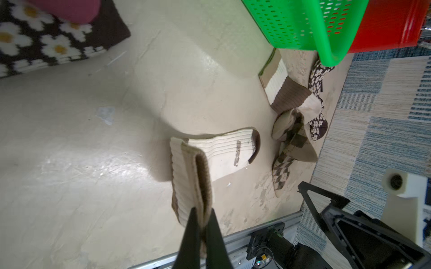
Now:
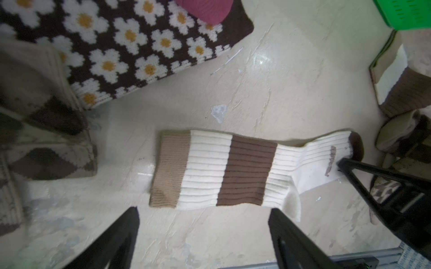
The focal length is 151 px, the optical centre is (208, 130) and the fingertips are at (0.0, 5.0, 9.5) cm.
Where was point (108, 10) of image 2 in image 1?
out of view
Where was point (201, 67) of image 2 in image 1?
[72, 67]
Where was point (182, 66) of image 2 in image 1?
[33, 66]
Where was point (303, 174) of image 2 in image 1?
[214, 163]
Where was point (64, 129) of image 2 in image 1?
out of view
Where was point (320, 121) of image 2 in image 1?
[221, 119]
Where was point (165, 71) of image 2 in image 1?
[3, 70]
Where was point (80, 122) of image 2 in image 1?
out of view
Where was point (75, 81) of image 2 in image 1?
out of view
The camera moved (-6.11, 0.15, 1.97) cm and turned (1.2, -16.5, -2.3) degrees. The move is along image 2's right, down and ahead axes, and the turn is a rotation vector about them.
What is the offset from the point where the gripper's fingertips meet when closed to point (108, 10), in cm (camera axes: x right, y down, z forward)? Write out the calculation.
Same point in image 1: out of view, so can't triangulate
Estimated depth ≈ 8.8 cm
Right of the camera ≈ -5.8 cm
Down from the camera ≈ -6.6 cm
From the fingertips = (right, down, depth) − fingertips = (-5.8, -6.6, 8.8) − (0.0, 5.0, 9.5) = (-5.8, -11.6, -0.7) cm
Would closing now pinch that exact spot? no
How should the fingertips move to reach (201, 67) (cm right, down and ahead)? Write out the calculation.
Same point in image 1: (72, 67)
Lens distortion: small
Without the rotation = (72, 67) rotated by (-1.2, 16.5, 2.3) degrees = (139, 78)
Disparity in x = 139 − 201 = -62 px
Pixels from centre = 139 − 208 = -69 px
Depth = (focal length × move right − pixels from centre × move ahead) / disparity = (151 × (-6.11) − (-69) × 1.97) / (-62) = (-922.61 − (-135.93)) / (-62) = -786.68 / (-62) = 12.7 cm
Right of the camera ≈ -0.6 cm
Down from the camera ≈ -5.0 cm
From the fingertips = (right, down, depth) − fingertips = (-0.6, -5.0, 12.7) − (0.0, 5.0, 9.5) = (-0.6, -10.0, 3.2) cm
Would closing now pinch that exact spot? no
